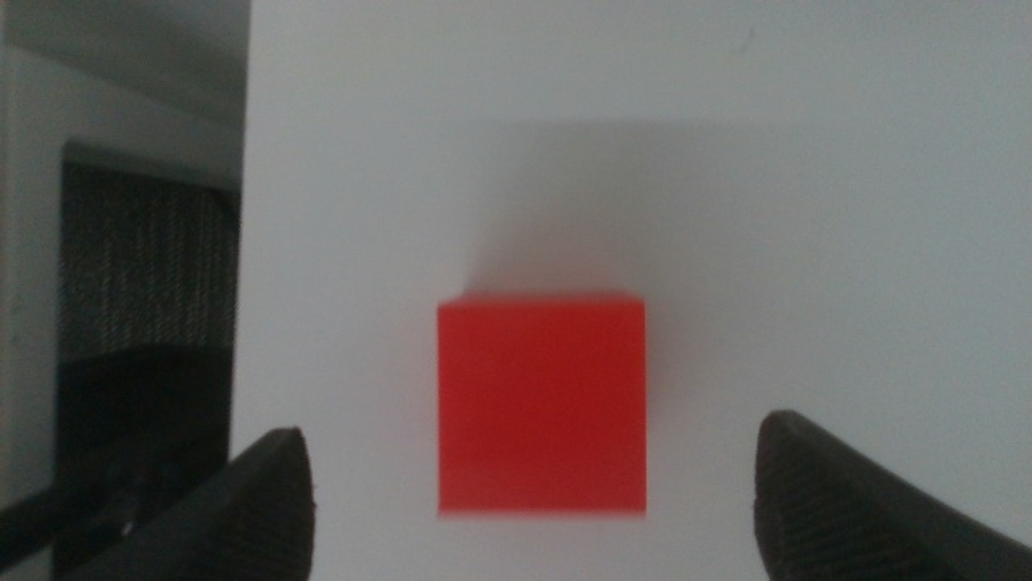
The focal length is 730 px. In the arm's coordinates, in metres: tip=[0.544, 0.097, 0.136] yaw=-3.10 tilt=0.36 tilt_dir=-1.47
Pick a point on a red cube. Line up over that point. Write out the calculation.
Red cube: pixel (542, 405)
Where the gripper would land: (539, 422)
Gap right in the image ≈ 0.001 m
Gap up in the image ≈ 0.003 m
Image right, in the arm's axes = (cos(yaw), sin(yaw)) = (cos(-3.10), sin(-3.10)) = (-0.999, -0.042)
Image up, in the arm's axes = (-sin(yaw), cos(yaw)) = (0.042, -0.999)
Move = gap right × image right + gap up × image up = 0.001 × (-0.999, -0.042) + 0.003 × (0.042, -0.999) = (-0.001, -0.003) m
New position = tip + move = (0.544, 0.097) + (-0.001, -0.003) = (0.543, 0.094) m
Length of the move = √((-0.001)² + (-0.003)²) = 0.003 m
Lined up to begin with (within 0.02 m)? 0.003 < 0.02, so yes
